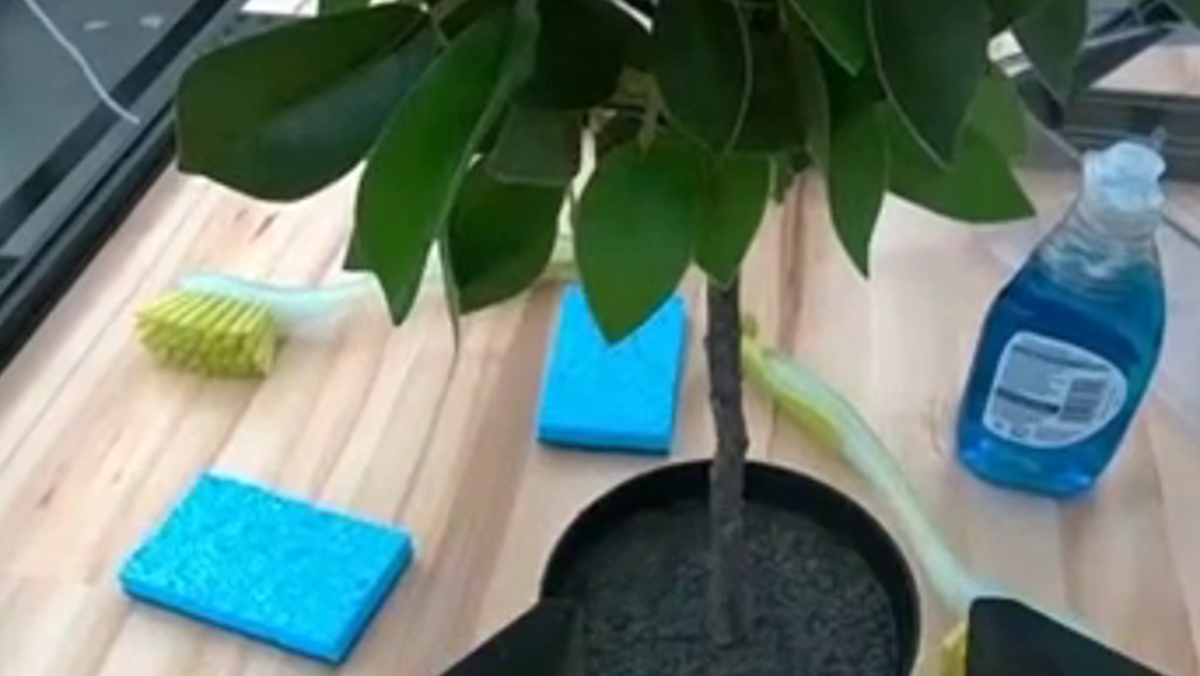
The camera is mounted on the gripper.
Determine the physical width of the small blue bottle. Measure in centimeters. I'd estimate 6.6 cm.
